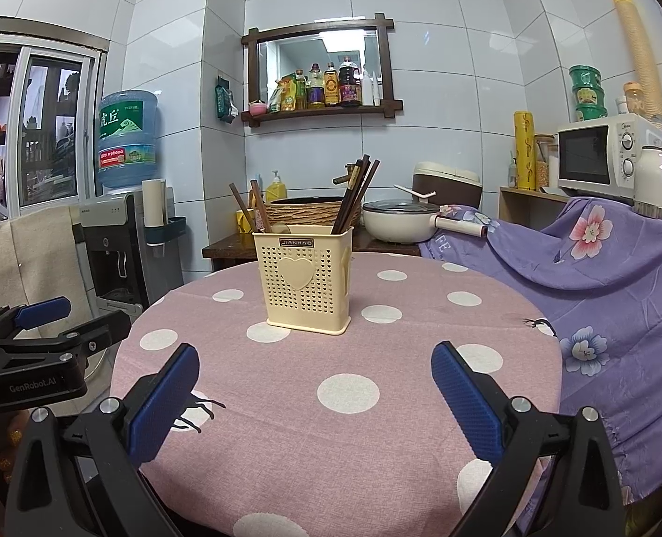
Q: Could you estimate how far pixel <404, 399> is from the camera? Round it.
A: about 29 centimetres
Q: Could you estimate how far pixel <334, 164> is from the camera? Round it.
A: about 133 centimetres
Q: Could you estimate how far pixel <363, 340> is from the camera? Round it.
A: about 42 centimetres
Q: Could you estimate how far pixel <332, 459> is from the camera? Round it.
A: about 22 centimetres
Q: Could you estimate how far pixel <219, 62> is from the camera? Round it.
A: about 99 centimetres
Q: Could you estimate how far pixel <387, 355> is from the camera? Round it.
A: about 38 centimetres
